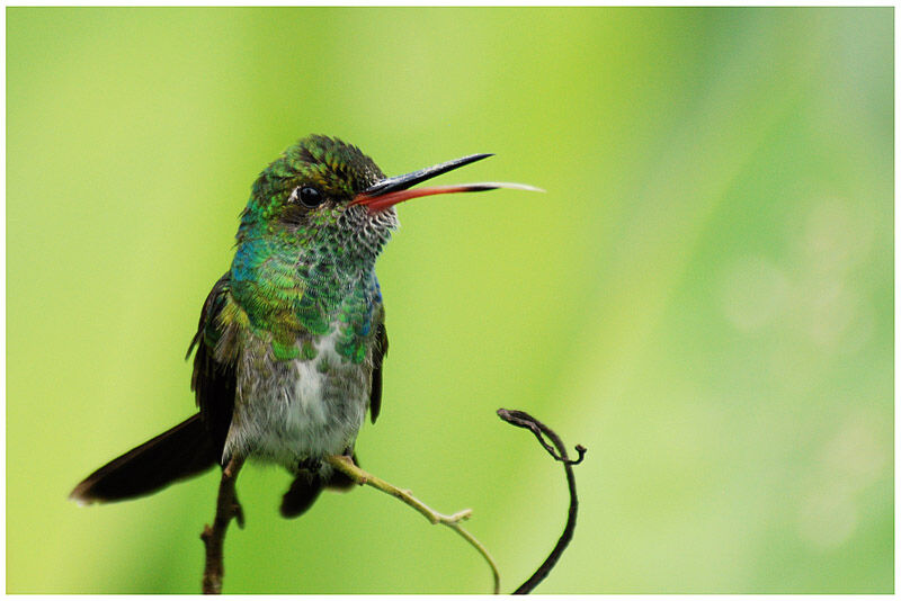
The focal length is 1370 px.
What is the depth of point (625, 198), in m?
0.216
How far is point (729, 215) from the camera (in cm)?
21.3
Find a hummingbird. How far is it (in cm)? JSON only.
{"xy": [290, 328], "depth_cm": 19.1}
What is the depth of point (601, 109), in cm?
21.3
